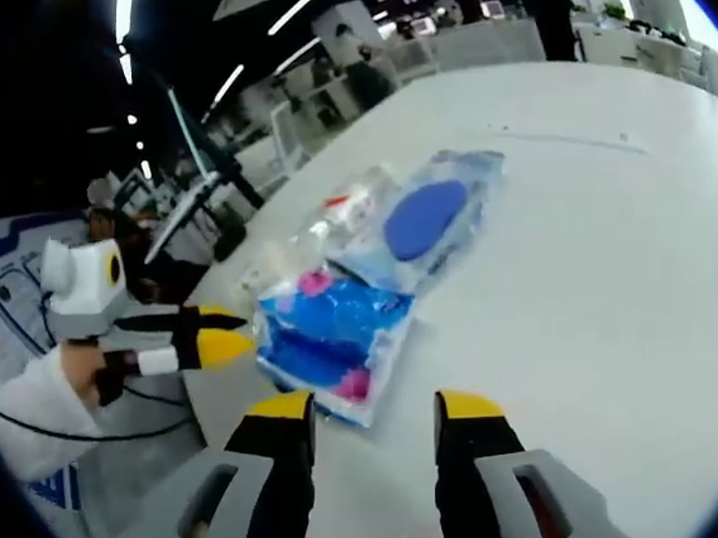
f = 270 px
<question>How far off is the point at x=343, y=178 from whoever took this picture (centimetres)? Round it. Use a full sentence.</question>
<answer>Looking through the camera, the point at x=343, y=178 is about 48 centimetres away.</answer>
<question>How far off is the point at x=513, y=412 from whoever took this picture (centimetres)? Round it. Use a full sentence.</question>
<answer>Looking through the camera, the point at x=513, y=412 is about 13 centimetres away.</answer>
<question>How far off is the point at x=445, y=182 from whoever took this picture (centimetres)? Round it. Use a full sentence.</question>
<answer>Looking through the camera, the point at x=445, y=182 is about 29 centimetres away.</answer>
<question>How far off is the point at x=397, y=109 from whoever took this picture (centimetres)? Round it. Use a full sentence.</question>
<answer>Looking through the camera, the point at x=397, y=109 is about 65 centimetres away.</answer>
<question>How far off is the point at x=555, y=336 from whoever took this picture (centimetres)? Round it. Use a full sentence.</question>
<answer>Looking through the camera, the point at x=555, y=336 is about 15 centimetres away.</answer>
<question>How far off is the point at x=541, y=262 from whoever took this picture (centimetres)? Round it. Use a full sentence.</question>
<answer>Looking through the camera, the point at x=541, y=262 is about 19 centimetres away.</answer>
